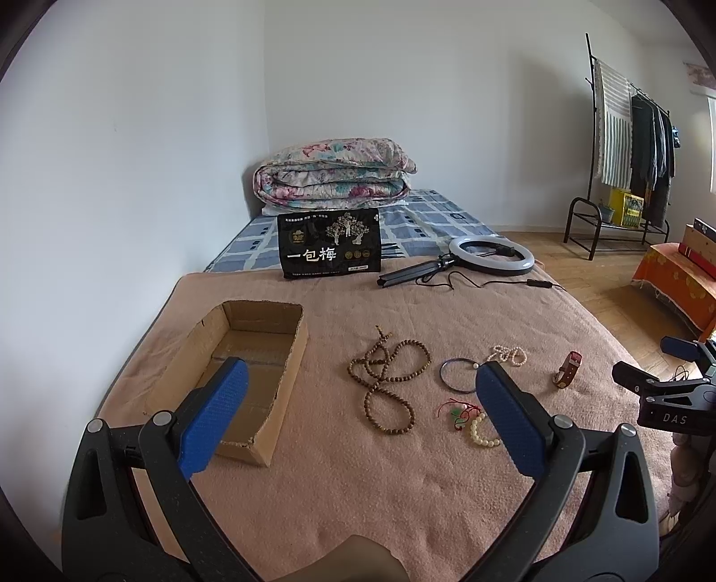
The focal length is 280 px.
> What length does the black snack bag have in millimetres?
235 mm.
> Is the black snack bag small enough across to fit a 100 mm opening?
No.
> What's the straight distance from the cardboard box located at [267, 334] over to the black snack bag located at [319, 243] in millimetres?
251 mm.
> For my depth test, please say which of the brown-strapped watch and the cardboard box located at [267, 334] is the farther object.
The cardboard box.
